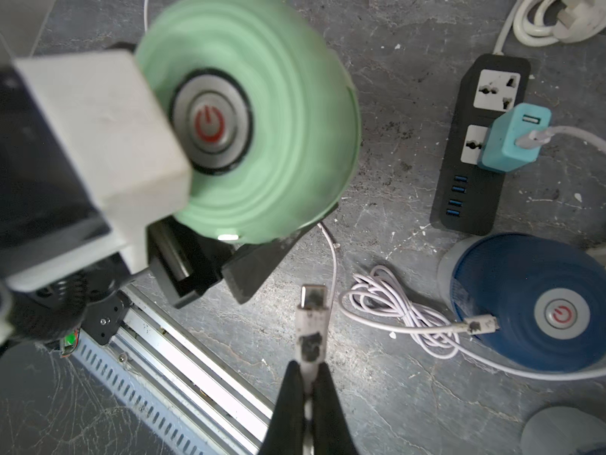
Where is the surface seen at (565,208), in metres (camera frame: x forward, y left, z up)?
(0.246, -0.265, 0.018)

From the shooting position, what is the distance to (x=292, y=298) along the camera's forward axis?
12.14 inches

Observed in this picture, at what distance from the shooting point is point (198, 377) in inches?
13.29

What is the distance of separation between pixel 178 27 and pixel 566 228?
0.351 metres

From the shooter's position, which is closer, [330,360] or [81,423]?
[330,360]

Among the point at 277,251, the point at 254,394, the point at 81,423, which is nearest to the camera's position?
the point at 277,251

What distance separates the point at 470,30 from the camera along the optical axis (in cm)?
26.4

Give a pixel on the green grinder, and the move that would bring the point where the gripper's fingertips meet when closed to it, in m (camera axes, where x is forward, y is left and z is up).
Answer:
(278,129), offset (-0.022, 0.011, 0.077)

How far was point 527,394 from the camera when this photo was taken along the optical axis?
0.832ft

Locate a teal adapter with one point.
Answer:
(512,137)

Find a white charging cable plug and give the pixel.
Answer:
(312, 315)

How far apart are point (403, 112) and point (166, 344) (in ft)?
1.324

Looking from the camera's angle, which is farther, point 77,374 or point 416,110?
point 77,374

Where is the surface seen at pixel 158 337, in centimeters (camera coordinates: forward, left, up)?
(35.2, 19.5, -13.9)

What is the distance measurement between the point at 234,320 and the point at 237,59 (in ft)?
1.003

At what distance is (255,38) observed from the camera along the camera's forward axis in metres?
0.069

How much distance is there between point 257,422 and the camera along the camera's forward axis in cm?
31.9

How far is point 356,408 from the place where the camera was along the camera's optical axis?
293mm

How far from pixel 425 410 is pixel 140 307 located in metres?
0.376

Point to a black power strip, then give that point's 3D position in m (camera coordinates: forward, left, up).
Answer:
[471,205], at (0.238, -0.162, 0.020)

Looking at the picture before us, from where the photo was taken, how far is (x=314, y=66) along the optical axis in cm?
7.2
